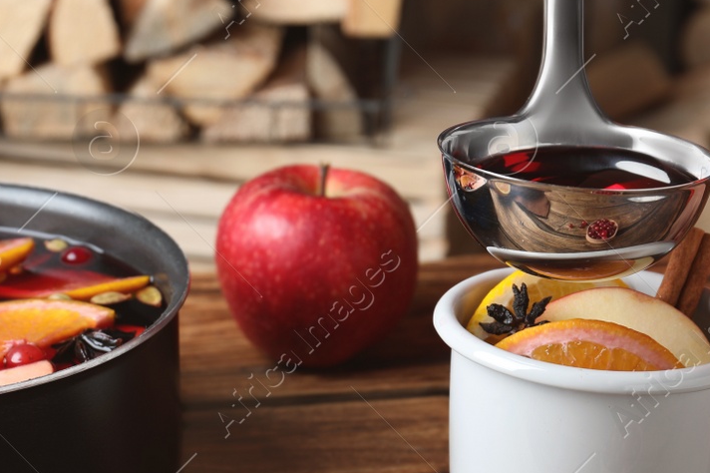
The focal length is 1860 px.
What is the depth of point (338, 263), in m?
0.802
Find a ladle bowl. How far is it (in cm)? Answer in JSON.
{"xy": [570, 209], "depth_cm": 61.0}
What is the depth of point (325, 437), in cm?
76.1
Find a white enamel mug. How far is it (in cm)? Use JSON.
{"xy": [596, 448], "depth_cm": 60.1}
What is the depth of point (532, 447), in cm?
61.0
